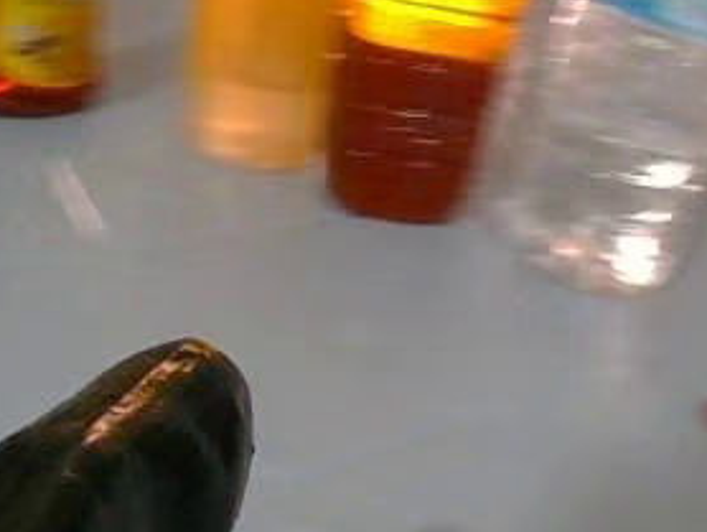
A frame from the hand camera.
Which is closest to the camera between the point at <171, 459> and the point at <624, 266>?
In the depth comparison of the point at <171, 459> and the point at <624, 266>, the closer one is the point at <171, 459>.

What distance separates the point at <624, 266> from the point at <258, 42>? I need it in cm.
The Euclidean distance from the point at <624, 266> to the point at <258, 42> measures 14.7 cm.

Where along the depth axis is the point at <258, 42>, counting from the camera? I need it in cm.
The distance between the lens and the point at <258, 42> is 36.6 cm.

How far back from the lens is the point at <453, 47>? I need it in cm.
Seen from the camera, the point at <453, 47> lies at a depth of 33.3 cm.

how far apart the point at <202, 210> and the point at <1, 82>
I need it in cm.
A straight line from the point at <202, 210> to the point at <1, 82> would be 8.4 cm long.

Find the distance between the point at <1, 82> and the camera. I need it in cm.
From where the picture was taken, the point at <1, 82> is about 37.0 cm away.

